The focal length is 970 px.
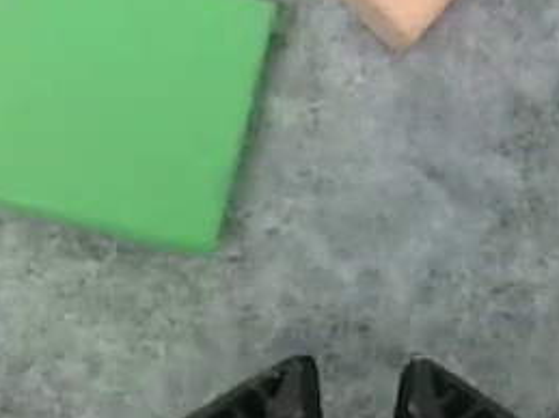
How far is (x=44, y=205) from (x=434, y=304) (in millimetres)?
54

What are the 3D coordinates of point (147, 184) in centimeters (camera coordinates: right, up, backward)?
(-1.6, 0.3, -12.3)

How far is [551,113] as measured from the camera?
14.1 centimetres

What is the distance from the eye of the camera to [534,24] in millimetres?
142

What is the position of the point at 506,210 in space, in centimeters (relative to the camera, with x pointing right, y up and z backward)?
(3.3, 0.0, -13.9)

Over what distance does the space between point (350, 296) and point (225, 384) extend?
0.02 metres

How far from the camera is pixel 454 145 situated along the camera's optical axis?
0.454 ft

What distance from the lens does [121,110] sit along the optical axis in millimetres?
124

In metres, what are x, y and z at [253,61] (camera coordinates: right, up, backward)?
(-0.003, 0.019, -0.127)

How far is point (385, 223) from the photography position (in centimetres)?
13.6

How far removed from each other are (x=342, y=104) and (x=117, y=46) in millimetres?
31

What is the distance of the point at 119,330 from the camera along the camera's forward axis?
0.427 feet

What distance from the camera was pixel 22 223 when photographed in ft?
0.43

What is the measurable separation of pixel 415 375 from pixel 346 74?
0.144 ft

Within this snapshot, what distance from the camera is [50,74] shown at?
0.404 feet

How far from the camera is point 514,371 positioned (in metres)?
0.14

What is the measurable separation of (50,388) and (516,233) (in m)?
0.07

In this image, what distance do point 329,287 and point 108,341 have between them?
0.03m
